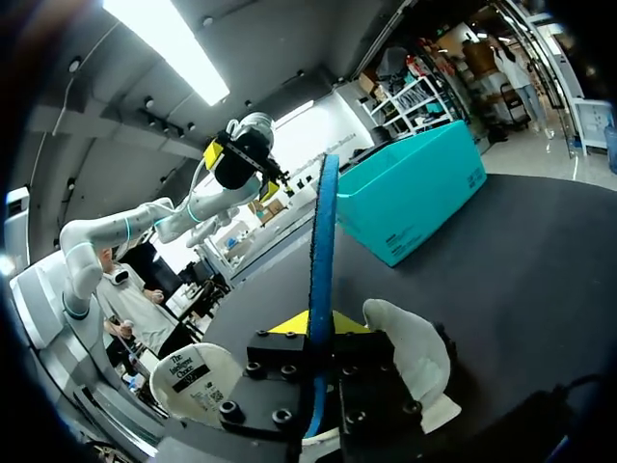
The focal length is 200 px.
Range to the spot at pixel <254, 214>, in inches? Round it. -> Somewhere near 176 inches.
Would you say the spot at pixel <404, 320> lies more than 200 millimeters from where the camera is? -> No
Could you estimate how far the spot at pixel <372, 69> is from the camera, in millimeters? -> The camera is 3311 millimeters from the spot at pixel <372, 69>.
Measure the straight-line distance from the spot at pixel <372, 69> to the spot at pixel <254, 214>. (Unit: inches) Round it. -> Estimated: 172 inches.
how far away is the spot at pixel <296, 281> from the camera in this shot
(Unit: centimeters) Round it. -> Maybe 53 centimeters.
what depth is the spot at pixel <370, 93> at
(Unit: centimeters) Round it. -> 385 centimeters.
